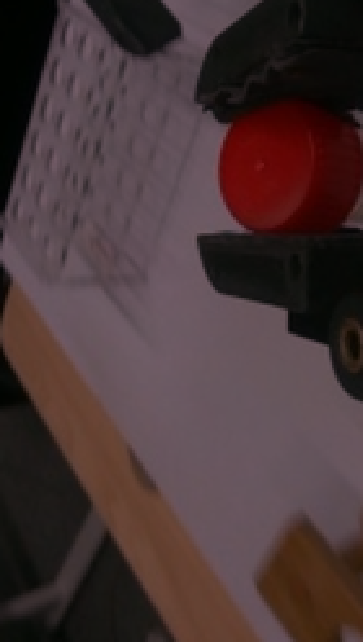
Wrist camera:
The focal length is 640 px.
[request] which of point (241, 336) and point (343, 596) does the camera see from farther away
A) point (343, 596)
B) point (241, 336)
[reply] B) point (241, 336)
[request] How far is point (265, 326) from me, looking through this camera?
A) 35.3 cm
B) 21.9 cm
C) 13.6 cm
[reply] A) 35.3 cm
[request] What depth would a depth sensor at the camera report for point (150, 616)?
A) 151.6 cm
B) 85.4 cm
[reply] A) 151.6 cm
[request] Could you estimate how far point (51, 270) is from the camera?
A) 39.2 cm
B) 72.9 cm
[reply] A) 39.2 cm
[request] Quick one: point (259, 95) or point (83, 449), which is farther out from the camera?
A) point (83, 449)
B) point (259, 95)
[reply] A) point (83, 449)
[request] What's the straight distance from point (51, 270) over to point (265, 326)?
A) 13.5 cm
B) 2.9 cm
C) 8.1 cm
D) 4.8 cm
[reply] A) 13.5 cm
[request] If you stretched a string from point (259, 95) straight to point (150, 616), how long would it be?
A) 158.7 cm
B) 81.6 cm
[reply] A) 158.7 cm
